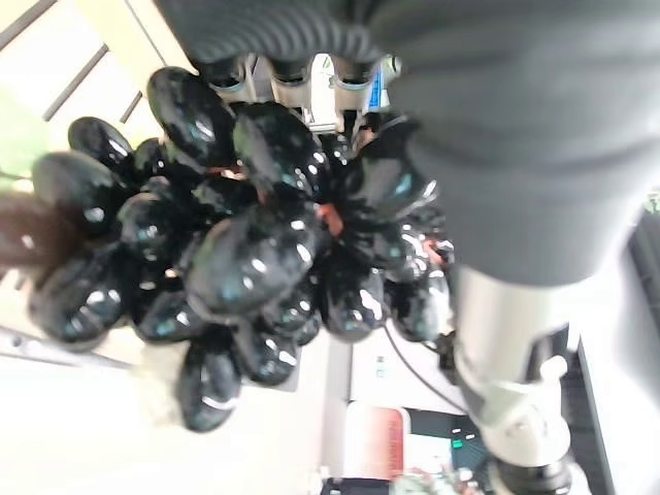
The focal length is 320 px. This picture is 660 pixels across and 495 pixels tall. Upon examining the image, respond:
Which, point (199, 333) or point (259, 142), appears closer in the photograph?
point (259, 142)

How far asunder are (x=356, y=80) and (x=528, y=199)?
0.237 feet

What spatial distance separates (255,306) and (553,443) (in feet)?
0.98

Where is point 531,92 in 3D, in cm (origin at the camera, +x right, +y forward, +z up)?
(2.5, 4.1, 2.2)

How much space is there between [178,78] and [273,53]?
4.9 cm

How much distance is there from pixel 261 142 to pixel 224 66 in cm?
3.3

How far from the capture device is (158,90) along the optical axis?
0.316ft

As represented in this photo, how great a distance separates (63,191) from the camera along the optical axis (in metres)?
0.10

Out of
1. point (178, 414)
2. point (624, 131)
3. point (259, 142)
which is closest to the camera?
point (624, 131)

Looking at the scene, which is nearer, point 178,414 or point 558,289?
point 558,289

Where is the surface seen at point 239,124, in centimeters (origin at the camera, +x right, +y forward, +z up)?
(-2.7, 9.2, 4.0)

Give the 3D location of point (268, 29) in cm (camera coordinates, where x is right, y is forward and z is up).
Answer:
(-1.2, 5.8, 4.2)

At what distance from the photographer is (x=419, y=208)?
9.2 cm

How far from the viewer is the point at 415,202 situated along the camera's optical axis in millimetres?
87

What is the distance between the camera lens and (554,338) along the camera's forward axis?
0.08 m

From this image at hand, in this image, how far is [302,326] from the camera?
100 millimetres

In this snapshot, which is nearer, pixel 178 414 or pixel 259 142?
pixel 259 142

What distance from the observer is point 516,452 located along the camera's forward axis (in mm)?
272

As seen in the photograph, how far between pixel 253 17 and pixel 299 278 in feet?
0.19

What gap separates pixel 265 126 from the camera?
0.291ft

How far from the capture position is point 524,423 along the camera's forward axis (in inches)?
9.84

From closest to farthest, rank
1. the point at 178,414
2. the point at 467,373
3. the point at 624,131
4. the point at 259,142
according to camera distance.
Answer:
the point at 624,131 < the point at 259,142 < the point at 178,414 < the point at 467,373
